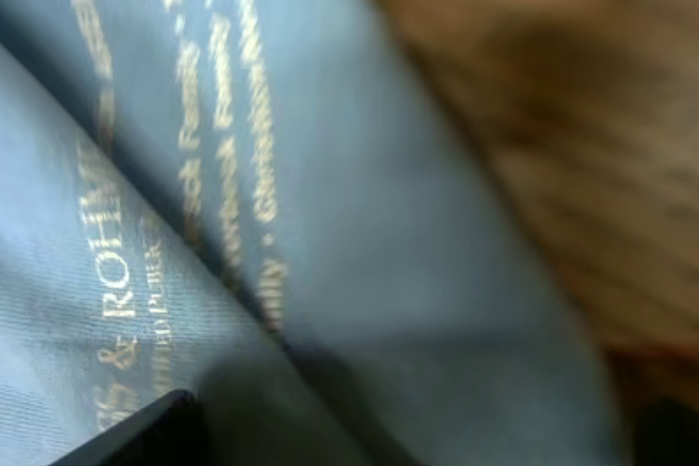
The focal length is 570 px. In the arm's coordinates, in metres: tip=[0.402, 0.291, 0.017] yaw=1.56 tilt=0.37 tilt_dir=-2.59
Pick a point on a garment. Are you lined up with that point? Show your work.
Garment: pixel (179, 205)
Where the gripper would land: (426, 404)
Gap right in the picture ≈ -0.048 m
Gap up in the picture ≈ 0.034 m
Picture right, in the arm's axes = (cos(yaw), sin(yaw)) = (cos(1.56), sin(1.56)) = (0.011, 1.000)
Picture up, in the arm's axes = (-sin(yaw), cos(yaw)) = (-1.000, 0.011)
Move = gap right * picture right + gap up * picture up = -0.048 * (0.011, 1.000) + 0.034 * (-1.000, 0.011) = (-0.035, -0.048) m
Goal = tip + move = (0.402, 0.291) + (-0.035, -0.048) = (0.367, 0.243) m
Length of the move = sqrt((-0.035)^2 + (-0.048)^2) = 0.059 m
Lined up (within 0.02 m)? 0.059 >= 0.02, so no
